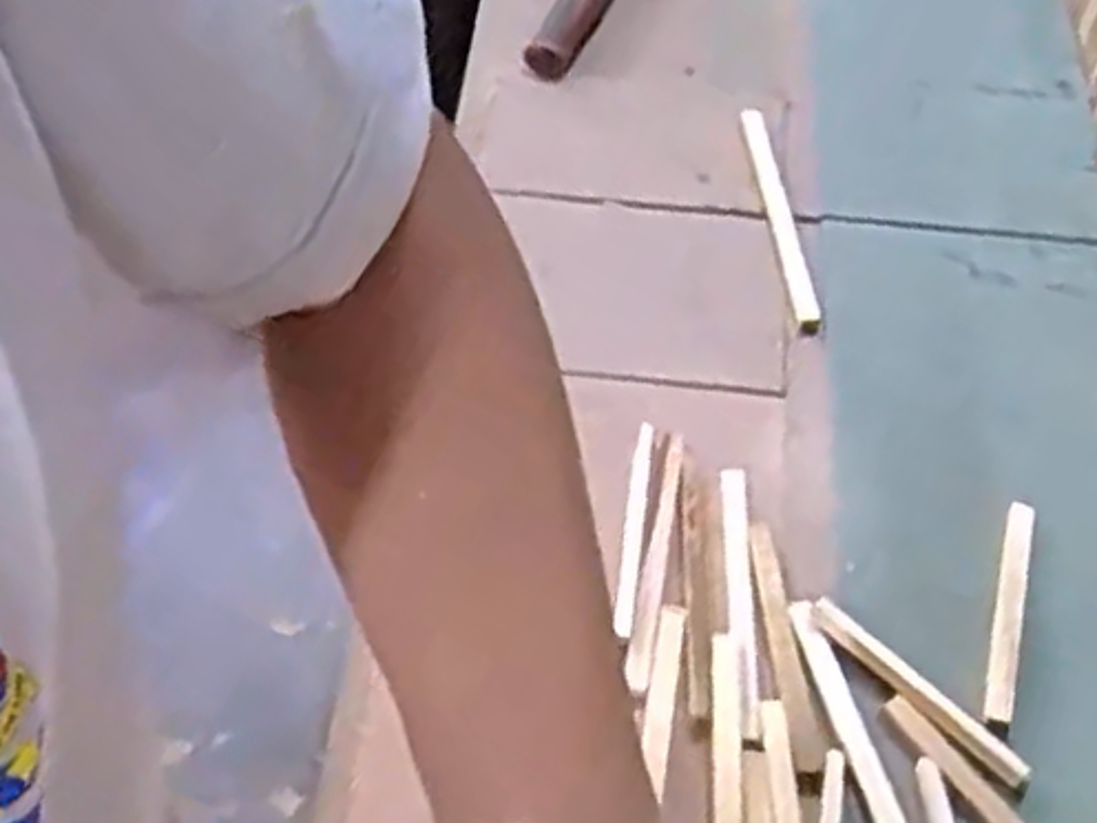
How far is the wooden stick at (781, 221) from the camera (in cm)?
90.7
